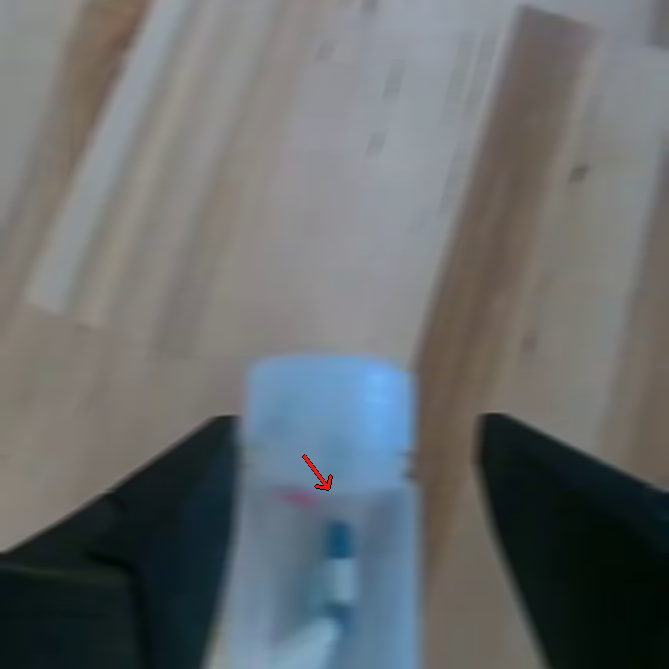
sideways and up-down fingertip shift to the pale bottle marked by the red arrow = 0.3 inches left / 0.3 inches down
